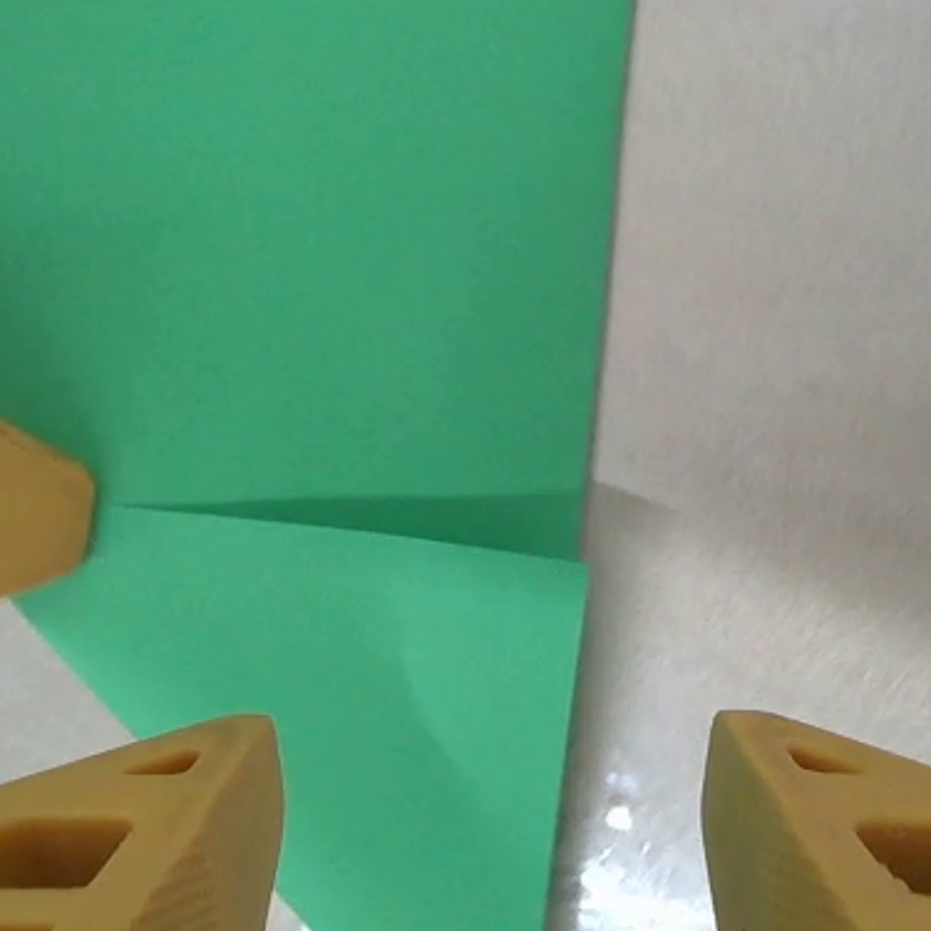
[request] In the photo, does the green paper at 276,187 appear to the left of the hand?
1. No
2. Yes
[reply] 2
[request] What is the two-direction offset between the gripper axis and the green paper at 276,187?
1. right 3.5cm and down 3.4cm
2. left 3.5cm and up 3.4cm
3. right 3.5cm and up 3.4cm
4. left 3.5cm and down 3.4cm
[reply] 2
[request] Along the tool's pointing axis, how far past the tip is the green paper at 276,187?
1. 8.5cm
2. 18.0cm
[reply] 1
